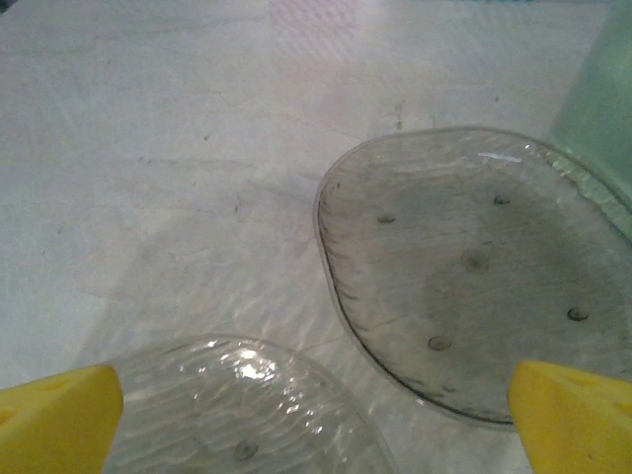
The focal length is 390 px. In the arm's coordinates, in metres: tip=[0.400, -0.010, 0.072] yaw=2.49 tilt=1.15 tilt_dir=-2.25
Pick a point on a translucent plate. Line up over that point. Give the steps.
Translucent plate: pixel (477, 252)
Going straight down, the gripper lands at: (306, 438)
Offset right in the picture ≈ 0.080 m
Offset up in the picture ≈ 0.078 m
Picture right, in the arm's axes = (cos(yaw), sin(yaw)) = (cos(2.49), sin(2.49)) = (-0.795, 0.606)
Picture up, in the arm's axes = (-sin(yaw), cos(yaw)) = (-0.606, -0.795)
Move = offset right × picture right + offset up × picture up = 0.080 × (-0.795, 0.606) + 0.078 × (-0.606, -0.795) = (-0.111, -0.014) m
Goal = tip + move = (0.400, -0.010) + (-0.111, -0.014) = (0.289, -0.024) m
Length of the move = √((-0.111)² + (-0.014)²) = 0.112 m
Lined up before moving (within 0.02 m)? 0.112 ≥ 0.02, so no
